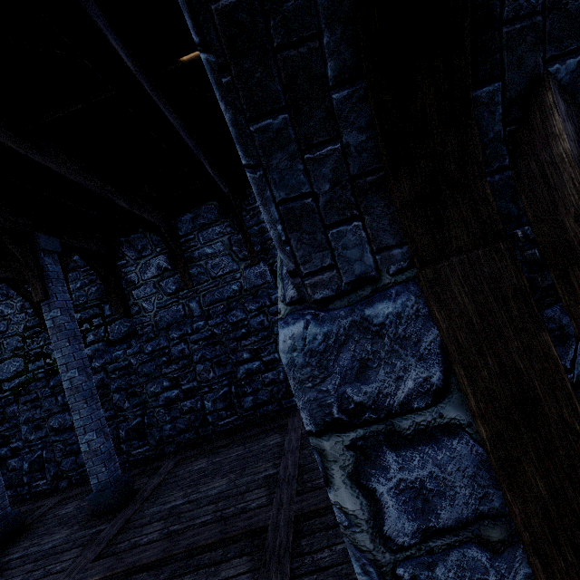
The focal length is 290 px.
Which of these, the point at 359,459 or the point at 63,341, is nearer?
the point at 359,459

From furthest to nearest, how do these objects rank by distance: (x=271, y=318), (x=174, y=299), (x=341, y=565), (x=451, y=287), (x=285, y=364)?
(x=174, y=299) > (x=271, y=318) > (x=341, y=565) > (x=285, y=364) > (x=451, y=287)

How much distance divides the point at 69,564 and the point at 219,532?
2.50m

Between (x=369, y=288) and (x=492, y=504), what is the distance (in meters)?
1.03

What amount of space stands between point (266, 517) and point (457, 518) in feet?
10.4

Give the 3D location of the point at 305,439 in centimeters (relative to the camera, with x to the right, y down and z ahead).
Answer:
(30, 279, 542)

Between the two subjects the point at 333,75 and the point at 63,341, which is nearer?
the point at 333,75

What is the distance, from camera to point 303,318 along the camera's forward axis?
52.1 inches

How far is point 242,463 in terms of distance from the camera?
5.35 m

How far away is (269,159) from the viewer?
1194mm

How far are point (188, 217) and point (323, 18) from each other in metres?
7.78

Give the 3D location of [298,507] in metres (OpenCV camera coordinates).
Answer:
(0.11, 2.67, 3.55)

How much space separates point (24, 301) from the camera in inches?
333

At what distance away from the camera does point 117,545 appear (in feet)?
13.7

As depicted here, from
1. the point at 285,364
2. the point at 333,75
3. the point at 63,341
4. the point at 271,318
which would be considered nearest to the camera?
the point at 333,75

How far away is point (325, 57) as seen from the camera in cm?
106

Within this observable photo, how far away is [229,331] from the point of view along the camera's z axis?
7.54 m

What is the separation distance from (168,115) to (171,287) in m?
4.88

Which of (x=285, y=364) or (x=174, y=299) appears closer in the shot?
(x=285, y=364)

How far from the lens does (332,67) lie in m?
1.08

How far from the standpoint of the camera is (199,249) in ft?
26.4

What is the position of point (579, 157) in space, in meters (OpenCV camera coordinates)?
(1.09, -0.50, 1.09)

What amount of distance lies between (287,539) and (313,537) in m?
0.28
